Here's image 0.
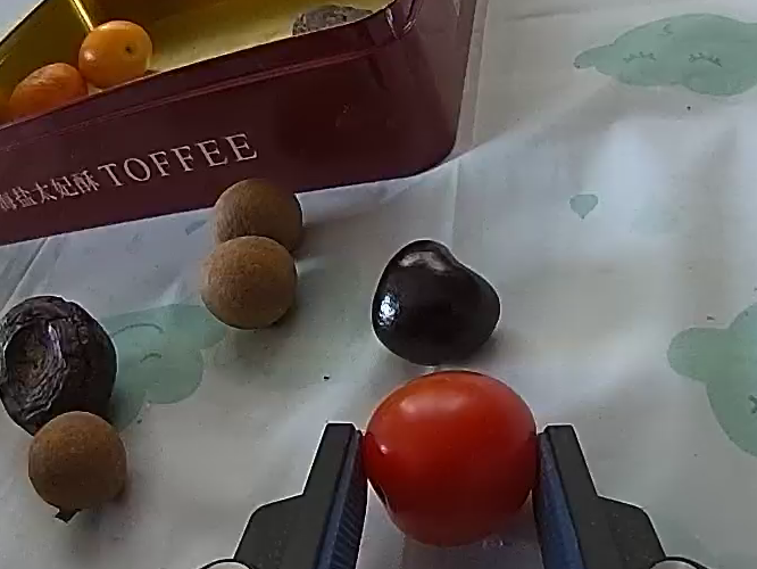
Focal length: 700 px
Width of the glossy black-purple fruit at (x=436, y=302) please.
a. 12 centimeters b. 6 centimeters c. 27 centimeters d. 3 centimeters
d. 3 centimeters
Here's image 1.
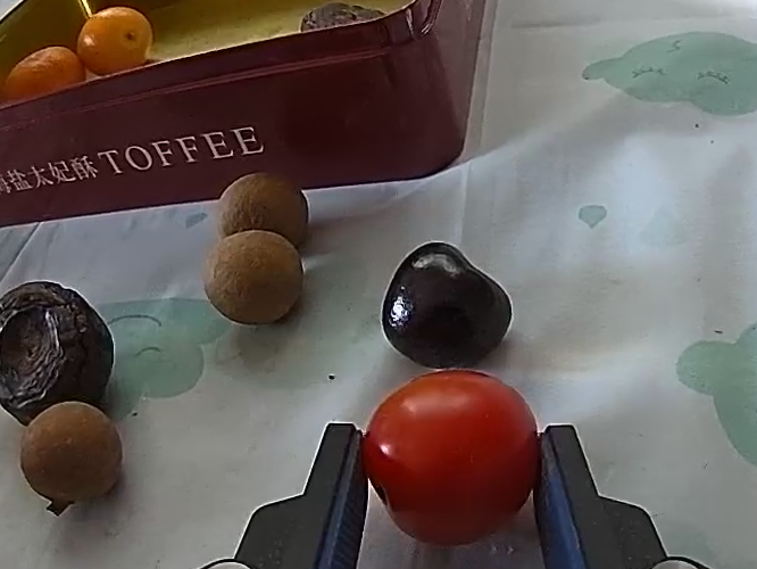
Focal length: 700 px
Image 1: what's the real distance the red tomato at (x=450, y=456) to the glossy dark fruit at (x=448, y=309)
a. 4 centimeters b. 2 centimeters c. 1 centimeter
a. 4 centimeters
